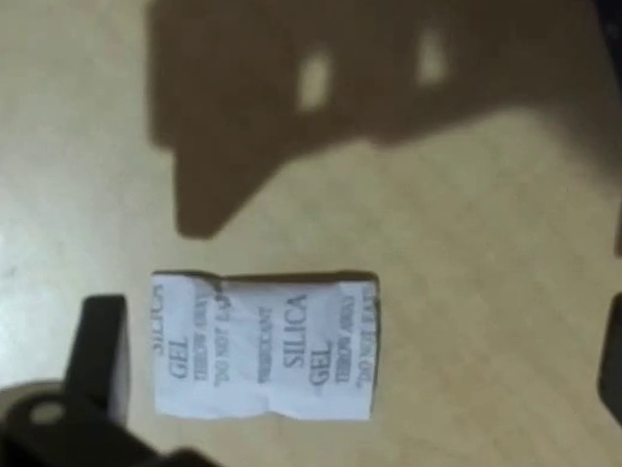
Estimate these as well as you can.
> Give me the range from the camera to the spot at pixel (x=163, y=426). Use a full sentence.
The camera is separated from the spot at pixel (x=163, y=426) by 20.4 centimetres.
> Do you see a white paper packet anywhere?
yep
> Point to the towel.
The camera can't see the towel from here.
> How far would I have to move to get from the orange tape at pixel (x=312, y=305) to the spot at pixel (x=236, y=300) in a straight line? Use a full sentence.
I'd need a view that shows the orange tape, and this one doesn't.
